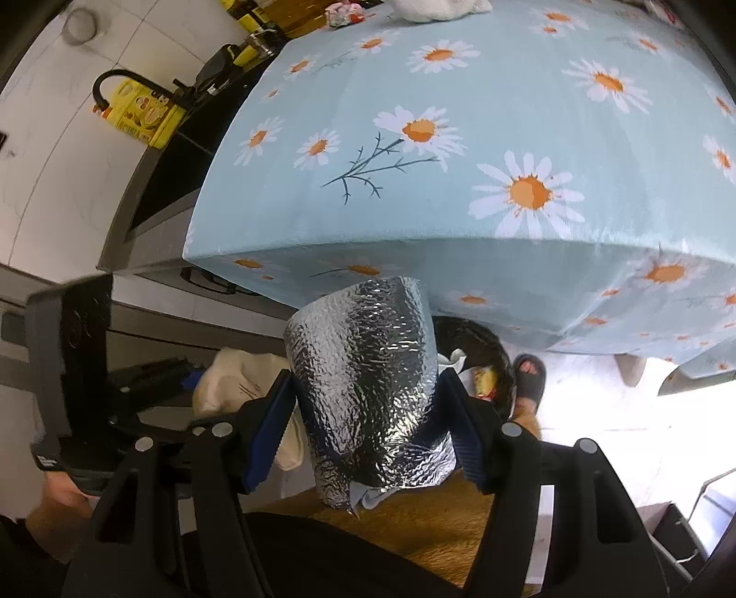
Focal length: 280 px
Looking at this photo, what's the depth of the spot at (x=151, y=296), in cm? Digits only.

59.8

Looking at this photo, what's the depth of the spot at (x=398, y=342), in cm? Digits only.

9.6

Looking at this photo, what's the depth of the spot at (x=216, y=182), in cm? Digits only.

24.3

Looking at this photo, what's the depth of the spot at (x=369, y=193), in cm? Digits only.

14.6

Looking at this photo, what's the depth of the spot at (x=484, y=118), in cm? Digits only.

12.3

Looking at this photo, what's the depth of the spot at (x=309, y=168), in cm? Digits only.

17.6

